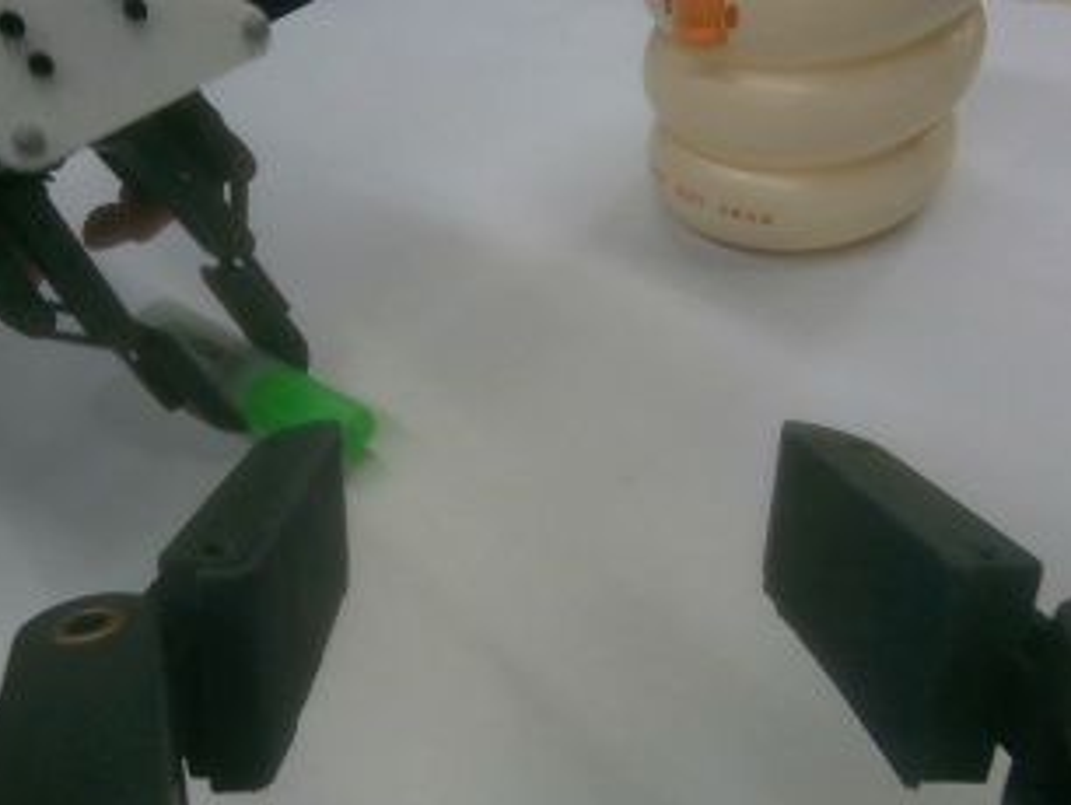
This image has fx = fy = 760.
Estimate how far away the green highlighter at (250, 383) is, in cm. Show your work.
Physical span ≈ 2.6 cm
Opposite edges: (228, 425), (267, 354)
Apparent span = √((267 − 228)² + (425 − 354)²) = 81 px
Distance from the camera = focal length × physical span ÷ apparent span = 760 × 2.6 ÷ 81 = 24.4 cm
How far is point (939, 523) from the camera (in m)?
0.074
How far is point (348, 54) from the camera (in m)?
0.443
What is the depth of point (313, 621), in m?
0.083
